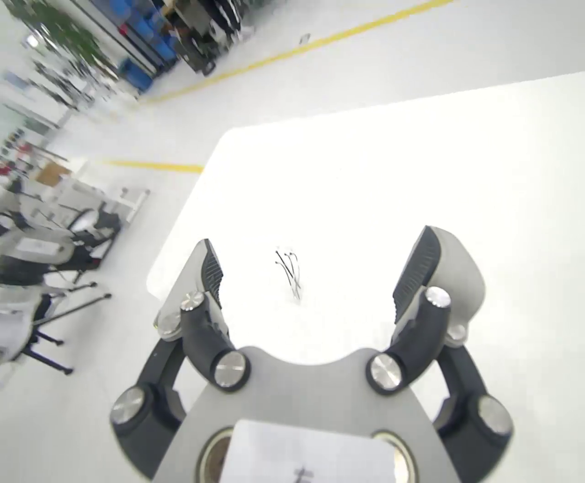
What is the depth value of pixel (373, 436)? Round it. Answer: 5cm.
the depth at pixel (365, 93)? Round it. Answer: 147cm.
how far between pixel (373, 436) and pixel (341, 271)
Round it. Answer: 31cm.
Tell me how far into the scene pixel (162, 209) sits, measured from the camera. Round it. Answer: 215cm.
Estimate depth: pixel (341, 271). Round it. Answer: 36cm.
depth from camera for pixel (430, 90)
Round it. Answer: 122cm.
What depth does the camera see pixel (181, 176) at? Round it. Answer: 225cm.
